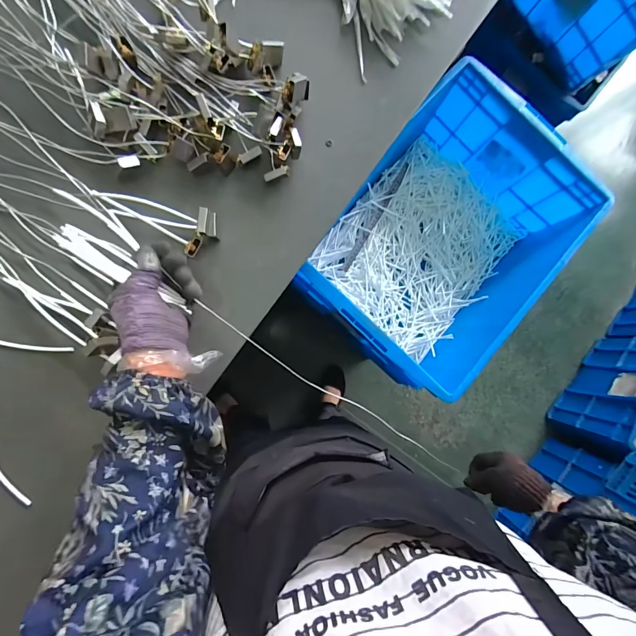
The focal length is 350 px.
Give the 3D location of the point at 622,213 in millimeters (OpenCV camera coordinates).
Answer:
(1102, -381, 1279)

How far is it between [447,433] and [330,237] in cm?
78.6

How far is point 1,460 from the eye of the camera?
461mm

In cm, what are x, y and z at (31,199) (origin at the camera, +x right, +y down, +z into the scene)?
(-36.9, -15.3, 45.4)

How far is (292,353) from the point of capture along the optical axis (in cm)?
122.2

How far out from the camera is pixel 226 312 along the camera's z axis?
0.508 m

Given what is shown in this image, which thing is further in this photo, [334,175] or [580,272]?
[580,272]

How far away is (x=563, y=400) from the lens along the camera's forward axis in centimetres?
114.0

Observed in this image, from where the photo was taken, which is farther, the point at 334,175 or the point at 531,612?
the point at 334,175

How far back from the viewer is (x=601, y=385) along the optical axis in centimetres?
103.3

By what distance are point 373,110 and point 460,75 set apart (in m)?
0.296

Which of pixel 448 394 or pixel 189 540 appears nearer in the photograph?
pixel 189 540

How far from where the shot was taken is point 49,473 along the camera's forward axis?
472mm

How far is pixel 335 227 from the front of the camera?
2.714ft

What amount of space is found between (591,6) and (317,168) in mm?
913

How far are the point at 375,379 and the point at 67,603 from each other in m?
1.010

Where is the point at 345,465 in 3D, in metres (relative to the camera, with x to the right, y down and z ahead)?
(0.030, 0.158, 0.380)

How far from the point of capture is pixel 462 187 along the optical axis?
818 mm

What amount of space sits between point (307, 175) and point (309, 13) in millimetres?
243

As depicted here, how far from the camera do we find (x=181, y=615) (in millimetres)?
244

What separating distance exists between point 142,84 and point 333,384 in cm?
92.9

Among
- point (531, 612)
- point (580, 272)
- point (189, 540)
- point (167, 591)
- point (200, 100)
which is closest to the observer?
point (531, 612)

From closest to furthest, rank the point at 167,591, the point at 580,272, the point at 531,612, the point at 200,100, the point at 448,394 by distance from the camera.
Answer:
the point at 531,612, the point at 167,591, the point at 200,100, the point at 448,394, the point at 580,272
